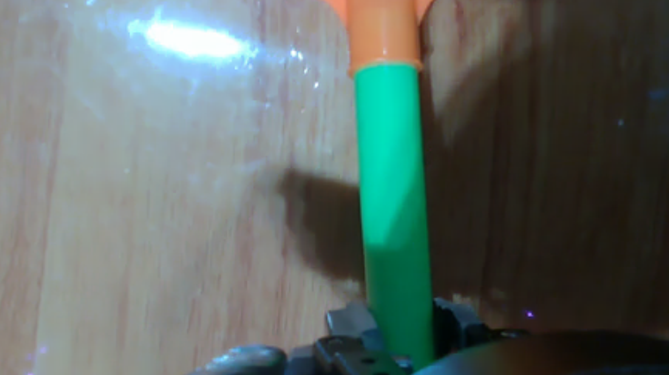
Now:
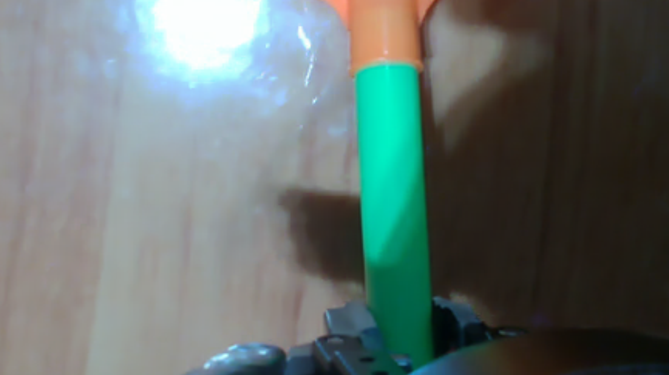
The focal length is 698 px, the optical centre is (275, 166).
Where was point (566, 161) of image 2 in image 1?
[504, 251]
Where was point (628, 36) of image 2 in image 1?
[566, 129]
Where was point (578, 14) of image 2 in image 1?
[516, 107]
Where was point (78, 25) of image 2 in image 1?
[7, 111]
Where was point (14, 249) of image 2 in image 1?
out of view
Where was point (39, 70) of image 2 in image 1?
out of view
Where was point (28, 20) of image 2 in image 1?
out of view
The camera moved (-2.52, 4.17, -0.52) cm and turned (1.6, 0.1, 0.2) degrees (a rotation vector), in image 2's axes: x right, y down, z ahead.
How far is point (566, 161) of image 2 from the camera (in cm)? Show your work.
Match in image 1: (504, 251)
Lens distortion: small
Corrected for the turn = (504, 251) rotated by (-1.6, -0.1, -0.2) degrees = (504, 270)
Shift in y = 270 - 161 = 109 px
Pixels from centre = 270 - 166 = 104 px
Depth = (focal length × move down - pixels from centre × move ahead) / shift = (698 × 4.17 - 104 × (-0.52)) / 109 = (2910.66 - (-54.08)) / 109 = 2964.74 / 109 = 27.2 cm
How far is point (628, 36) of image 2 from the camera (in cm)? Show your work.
Match in image 1: (566, 129)
Lens distortion: small
Corrected for the turn = (566, 129) rotated by (-1.6, -0.1, -0.2) degrees = (564, 148)
Shift in y = 148 - 36 = 112 px
Pixels from centre = 148 - 166 = -18 px
Depth = (focal length × move down - pixels from centre × move ahead) / shift = (698 × 4.17 - (-18) × (-0.52)) / 112 = (2910.66 - 9.36) / 112 = 2901.3 / 112 = 25.9 cm
